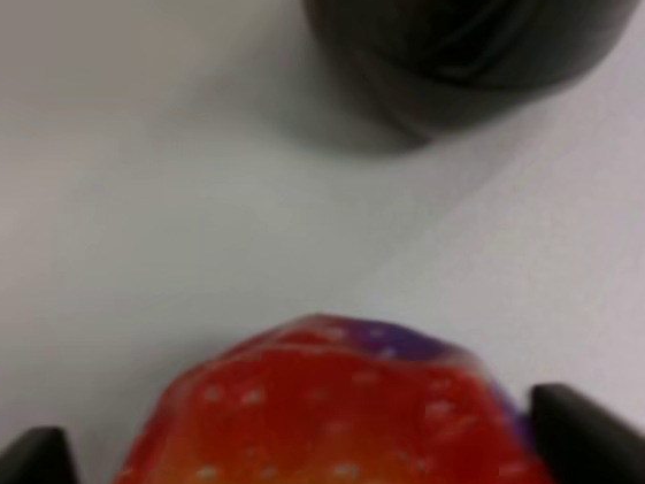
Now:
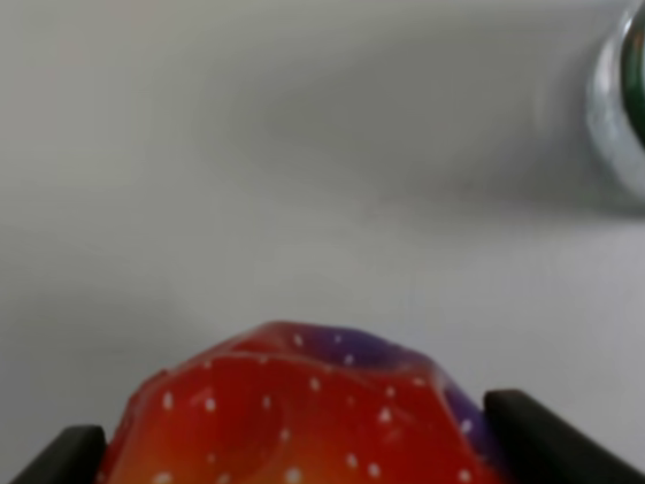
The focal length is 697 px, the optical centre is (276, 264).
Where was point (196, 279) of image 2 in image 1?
out of view
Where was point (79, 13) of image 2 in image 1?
out of view
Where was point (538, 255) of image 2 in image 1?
out of view
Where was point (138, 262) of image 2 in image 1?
out of view
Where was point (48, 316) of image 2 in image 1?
out of view
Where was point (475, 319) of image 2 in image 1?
out of view
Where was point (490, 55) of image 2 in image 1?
out of view
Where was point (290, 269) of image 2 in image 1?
out of view
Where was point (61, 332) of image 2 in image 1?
out of view
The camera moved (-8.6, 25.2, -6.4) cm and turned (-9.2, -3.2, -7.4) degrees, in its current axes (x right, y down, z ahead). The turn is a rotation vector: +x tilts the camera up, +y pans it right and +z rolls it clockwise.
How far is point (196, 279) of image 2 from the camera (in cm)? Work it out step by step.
Same point in image 1: out of view, so can't triangulate
Depth by eye ≈ 17.5 cm
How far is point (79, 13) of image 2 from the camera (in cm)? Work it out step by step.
Same point in image 1: out of view, so can't triangulate
Depth by eye ≈ 18.4 cm
